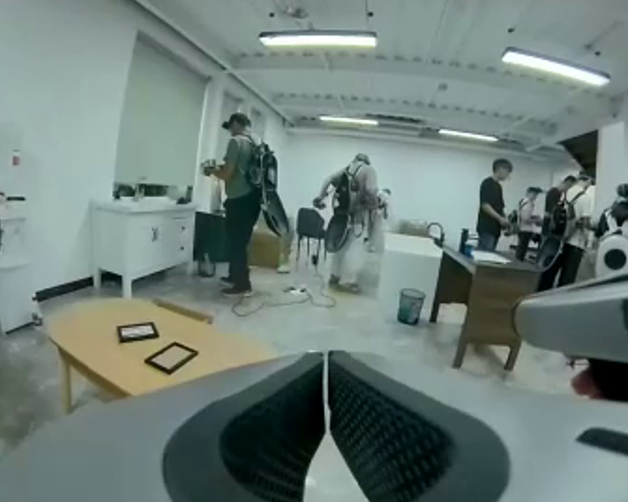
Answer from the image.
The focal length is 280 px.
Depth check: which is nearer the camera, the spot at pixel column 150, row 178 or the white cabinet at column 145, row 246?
The white cabinet at column 145, row 246
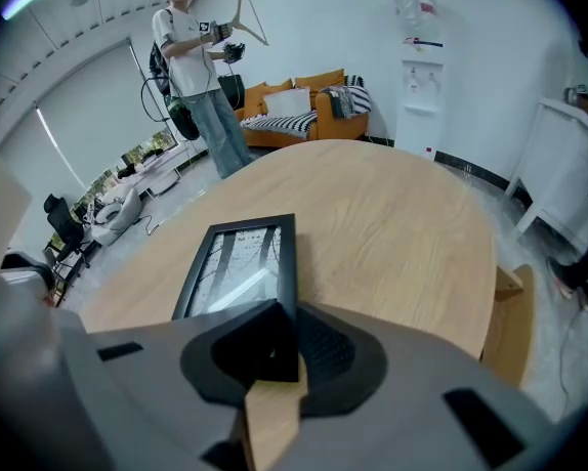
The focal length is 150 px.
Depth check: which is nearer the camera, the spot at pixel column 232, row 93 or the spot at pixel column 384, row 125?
The spot at pixel column 384, row 125
